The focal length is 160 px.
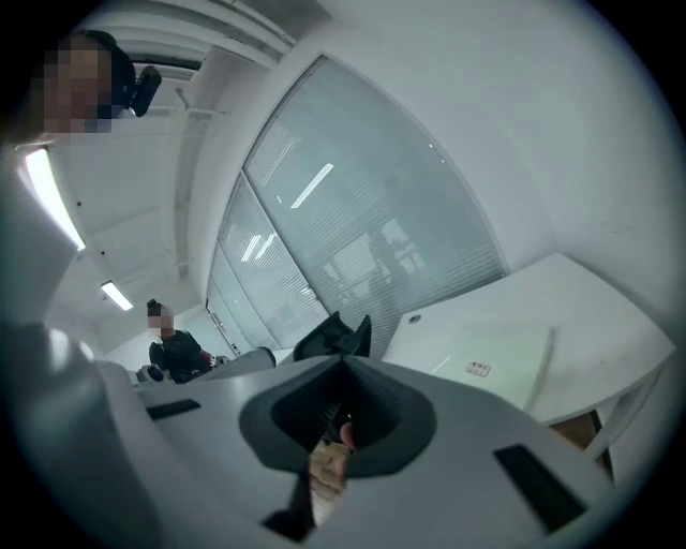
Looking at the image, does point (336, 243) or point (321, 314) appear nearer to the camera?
point (336, 243)

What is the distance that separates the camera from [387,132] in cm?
60.6

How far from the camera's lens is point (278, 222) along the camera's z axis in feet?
3.682

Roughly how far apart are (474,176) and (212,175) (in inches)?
93.46

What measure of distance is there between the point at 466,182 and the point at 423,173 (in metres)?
0.191

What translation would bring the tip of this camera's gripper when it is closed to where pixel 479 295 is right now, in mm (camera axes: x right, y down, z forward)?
(581, 39, 462)

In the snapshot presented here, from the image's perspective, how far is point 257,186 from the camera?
1.103 meters

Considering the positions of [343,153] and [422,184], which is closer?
[422,184]

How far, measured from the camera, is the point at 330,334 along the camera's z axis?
678 millimetres

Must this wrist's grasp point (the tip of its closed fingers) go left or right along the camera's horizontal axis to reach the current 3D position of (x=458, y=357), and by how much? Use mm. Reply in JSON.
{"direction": "right", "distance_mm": 311}

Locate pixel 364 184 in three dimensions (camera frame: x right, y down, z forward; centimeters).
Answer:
(10.1, -45.0, 75.3)

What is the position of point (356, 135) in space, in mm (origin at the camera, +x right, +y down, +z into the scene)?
(58, -703, 672)

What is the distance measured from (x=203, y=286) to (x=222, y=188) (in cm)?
228.3

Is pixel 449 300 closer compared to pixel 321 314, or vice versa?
pixel 449 300

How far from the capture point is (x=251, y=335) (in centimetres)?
215.1

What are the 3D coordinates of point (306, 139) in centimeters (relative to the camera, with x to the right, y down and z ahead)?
(-23.5, -80.8, 79.5)

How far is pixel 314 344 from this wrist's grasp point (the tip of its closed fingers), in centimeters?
59.3

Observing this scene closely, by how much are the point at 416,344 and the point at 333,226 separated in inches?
29.06

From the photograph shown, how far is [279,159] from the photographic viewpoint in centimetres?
92.7

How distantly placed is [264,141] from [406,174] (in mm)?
1073

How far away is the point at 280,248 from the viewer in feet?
3.934

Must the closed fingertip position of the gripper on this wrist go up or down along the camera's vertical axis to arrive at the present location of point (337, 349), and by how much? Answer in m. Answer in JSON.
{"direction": "down", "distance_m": 0.258}

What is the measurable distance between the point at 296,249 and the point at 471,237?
105.0 centimetres

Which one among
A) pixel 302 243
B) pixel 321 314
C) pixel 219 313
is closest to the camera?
pixel 302 243

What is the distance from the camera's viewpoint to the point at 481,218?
558mm

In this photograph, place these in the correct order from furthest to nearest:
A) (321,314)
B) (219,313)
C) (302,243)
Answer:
(219,313) → (321,314) → (302,243)

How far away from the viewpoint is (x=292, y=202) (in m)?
1.001
